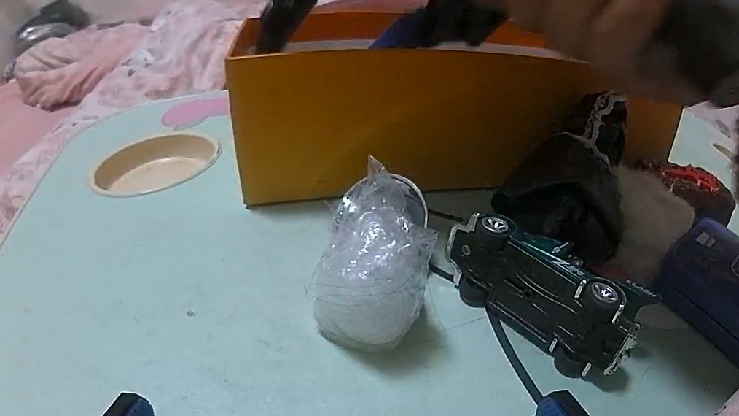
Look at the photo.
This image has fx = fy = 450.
**Question:** What's the grasp width for the plastic bag? I need it in inches.
**Answer:** 1.1in

**Question:** Along whichever side is longest, how long is the plastic bag? I need it in inches.
**Answer:** 2.0in

**Question:** Please report the distance between the lens and the plastic bag. I need it in inches.
**Answer:** 4.6in

